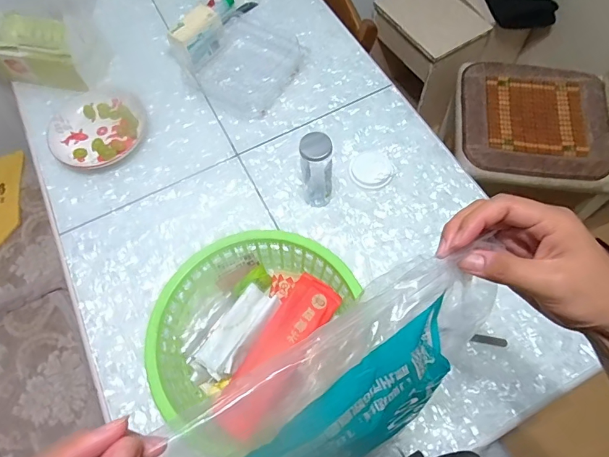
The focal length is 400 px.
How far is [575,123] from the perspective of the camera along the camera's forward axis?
1.171 meters

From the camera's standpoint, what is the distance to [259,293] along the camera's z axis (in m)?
0.636

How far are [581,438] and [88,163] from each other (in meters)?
1.398

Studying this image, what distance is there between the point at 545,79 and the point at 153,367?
133.9 centimetres

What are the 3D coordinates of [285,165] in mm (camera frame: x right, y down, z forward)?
(-39, -130, 826)

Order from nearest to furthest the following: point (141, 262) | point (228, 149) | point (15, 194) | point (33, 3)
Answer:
point (141, 262)
point (228, 149)
point (33, 3)
point (15, 194)

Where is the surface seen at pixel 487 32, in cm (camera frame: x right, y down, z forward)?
(62.5, -67.1, 136.7)

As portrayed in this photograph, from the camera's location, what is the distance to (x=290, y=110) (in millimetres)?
880

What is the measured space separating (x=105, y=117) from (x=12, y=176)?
54.5cm

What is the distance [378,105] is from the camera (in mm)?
873

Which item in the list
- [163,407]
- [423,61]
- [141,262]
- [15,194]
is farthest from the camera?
[423,61]

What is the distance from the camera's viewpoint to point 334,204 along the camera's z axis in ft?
2.564

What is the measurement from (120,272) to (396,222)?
1.725ft

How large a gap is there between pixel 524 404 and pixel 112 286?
0.725 metres

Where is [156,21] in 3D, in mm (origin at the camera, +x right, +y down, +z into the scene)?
(-369, -517, 998)

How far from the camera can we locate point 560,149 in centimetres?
115.7

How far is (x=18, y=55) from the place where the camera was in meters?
0.855

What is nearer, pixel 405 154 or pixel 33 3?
pixel 405 154

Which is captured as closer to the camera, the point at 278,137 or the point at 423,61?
the point at 278,137

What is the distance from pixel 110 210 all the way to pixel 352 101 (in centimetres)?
55.5

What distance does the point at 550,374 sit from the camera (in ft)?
2.079

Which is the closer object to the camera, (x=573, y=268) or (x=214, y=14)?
(x=573, y=268)

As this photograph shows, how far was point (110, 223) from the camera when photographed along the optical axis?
78.8 cm
